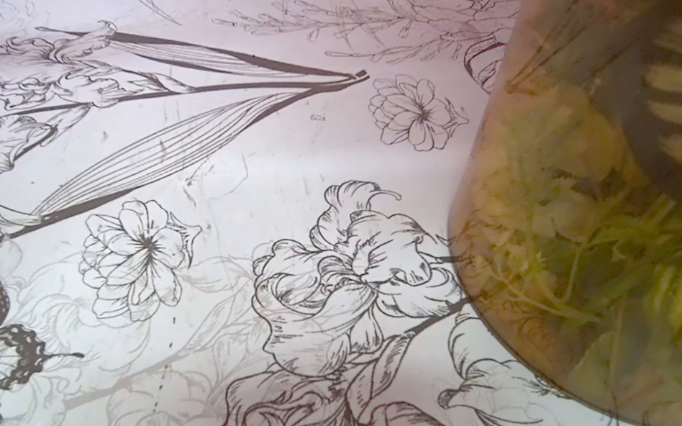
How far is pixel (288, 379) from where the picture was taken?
18.8 centimetres
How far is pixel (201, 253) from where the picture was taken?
21.9 centimetres
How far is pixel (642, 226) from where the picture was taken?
15.8 centimetres
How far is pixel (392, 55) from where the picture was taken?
34.0 centimetres
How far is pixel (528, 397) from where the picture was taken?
20.0 centimetres
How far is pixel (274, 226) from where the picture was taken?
23.6 centimetres
